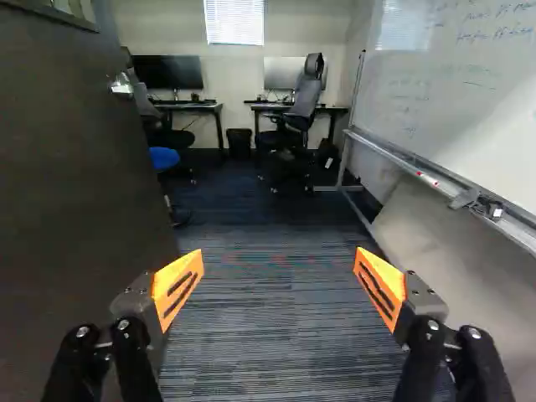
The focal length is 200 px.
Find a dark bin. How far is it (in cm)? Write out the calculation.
Position in the image: (239, 137)
Edges: (229, 144), (249, 144)
Span in pixels = 249 - 229 = 20 px
Physical span ≈ 30.5 cm
Depth = focal length × physical span / span in pixels = 200 × 30.5 / 20 = 305.0 cm
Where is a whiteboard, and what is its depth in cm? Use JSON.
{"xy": [447, 85], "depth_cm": 81.2}
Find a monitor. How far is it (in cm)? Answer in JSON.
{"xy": [161, 71], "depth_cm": 245.8}
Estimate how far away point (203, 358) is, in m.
0.848
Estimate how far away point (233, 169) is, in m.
2.640
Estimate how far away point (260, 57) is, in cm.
257.4
